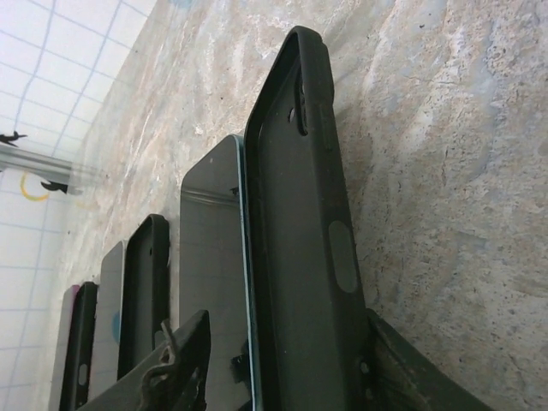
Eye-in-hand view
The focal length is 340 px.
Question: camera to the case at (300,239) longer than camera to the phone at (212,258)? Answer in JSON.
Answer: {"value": false}

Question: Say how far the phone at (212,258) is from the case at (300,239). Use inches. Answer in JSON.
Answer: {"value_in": 2.8}

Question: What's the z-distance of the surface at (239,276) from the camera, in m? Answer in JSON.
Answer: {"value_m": 0.158}

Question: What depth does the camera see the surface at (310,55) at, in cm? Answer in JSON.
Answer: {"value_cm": 11.5}

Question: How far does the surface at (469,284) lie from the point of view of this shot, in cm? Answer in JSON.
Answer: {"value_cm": 9.2}

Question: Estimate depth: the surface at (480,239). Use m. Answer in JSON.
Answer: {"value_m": 0.092}

